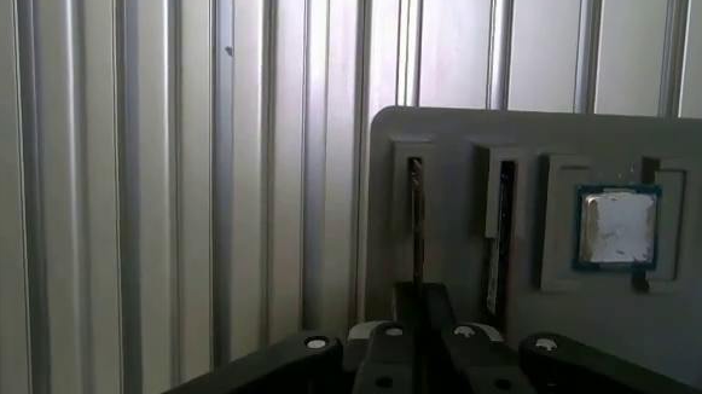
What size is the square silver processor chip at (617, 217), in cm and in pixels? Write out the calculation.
Physical size ≈ 3.3 cm
Opposite edges: (616, 266), (619, 189)
Size in the image = √((619 − 616)² + (266 − 189)²) = 77 px
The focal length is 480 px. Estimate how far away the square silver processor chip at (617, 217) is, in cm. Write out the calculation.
Distance = focal length × physical size / size in the image = 480 × 3.3 / 77 = 20.6 cm
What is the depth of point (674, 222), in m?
0.199
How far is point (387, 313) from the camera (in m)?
0.205
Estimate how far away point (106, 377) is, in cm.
21.3
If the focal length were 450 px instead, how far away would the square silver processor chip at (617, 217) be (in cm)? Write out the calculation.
Distance = focal length × physical size / size in the image = 450 × 3.3 / 77 = 19.3 cm
